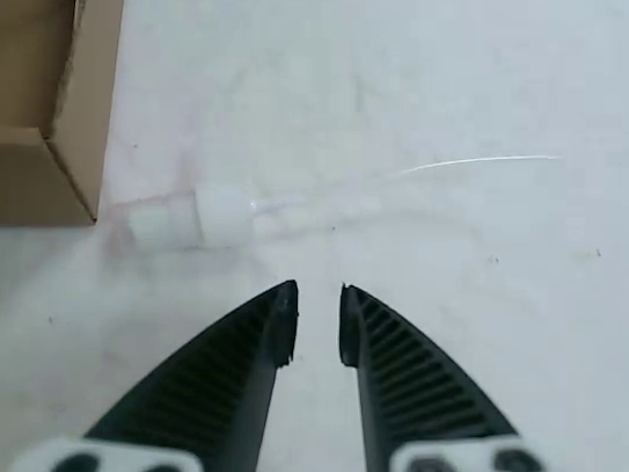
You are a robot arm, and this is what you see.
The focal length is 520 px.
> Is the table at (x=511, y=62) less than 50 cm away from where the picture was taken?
Yes.
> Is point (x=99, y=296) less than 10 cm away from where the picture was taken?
No.
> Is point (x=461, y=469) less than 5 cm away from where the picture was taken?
No.
